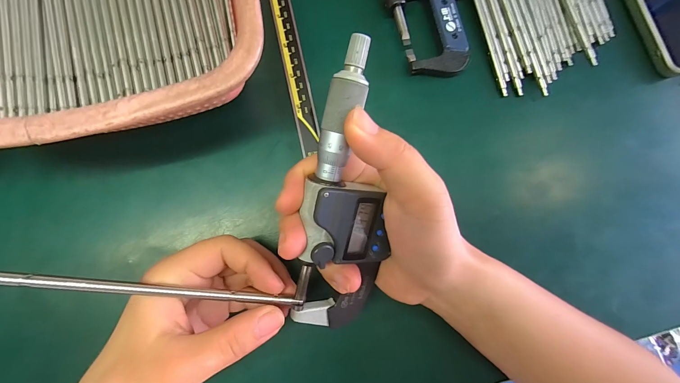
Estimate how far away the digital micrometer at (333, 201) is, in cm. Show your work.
Opposite edges: (361, 34), (335, 328)
Actual size ≈ 15.5 cm
Size in the image = sqrt((361 - 335)^2 + (328 - 34)^2) = 295 px
Focal length ≈ 290 px
Depth = focal length * actual size / size in the image = 290 * 15.5 / 295 = 15.2 cm
